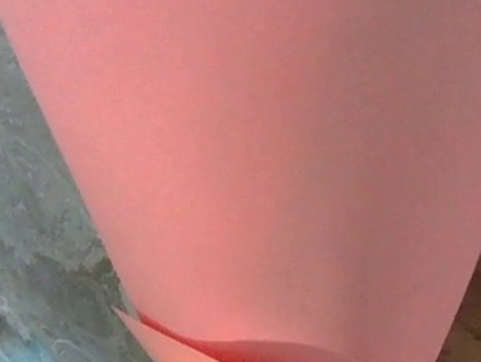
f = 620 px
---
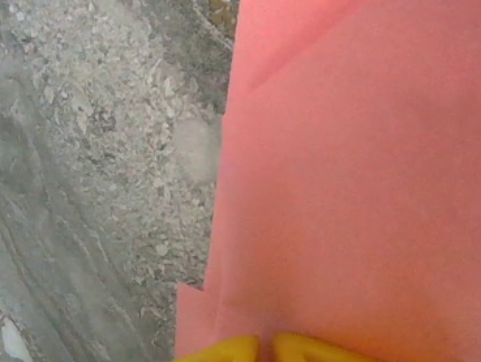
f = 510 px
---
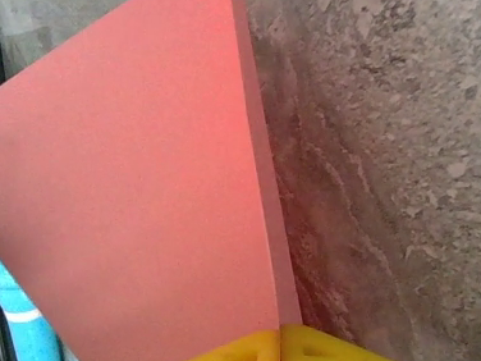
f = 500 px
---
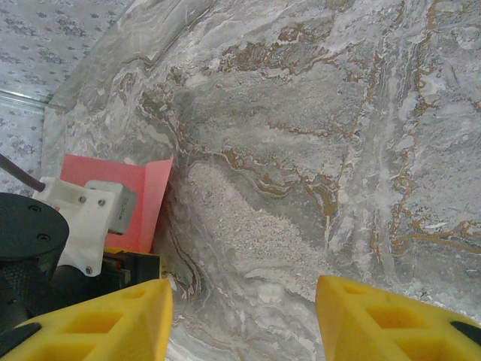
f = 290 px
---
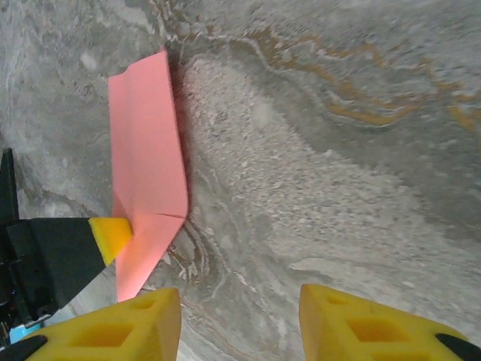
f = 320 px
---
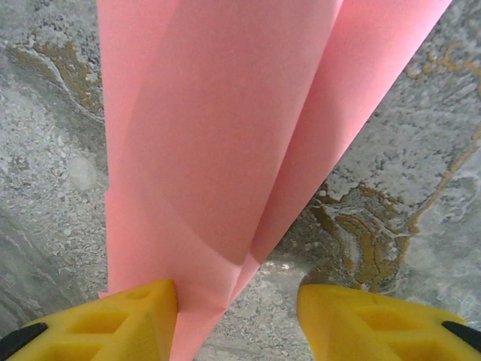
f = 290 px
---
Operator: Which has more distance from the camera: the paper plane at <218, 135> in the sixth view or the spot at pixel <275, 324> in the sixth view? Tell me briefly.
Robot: The farther one is the spot at pixel <275, 324> in the sixth view.
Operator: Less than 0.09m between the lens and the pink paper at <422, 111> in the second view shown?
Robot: yes
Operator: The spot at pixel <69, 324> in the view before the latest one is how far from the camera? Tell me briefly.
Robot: Roughly 0.069m.
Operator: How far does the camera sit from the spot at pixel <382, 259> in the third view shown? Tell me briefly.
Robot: It's about 0.104m away.
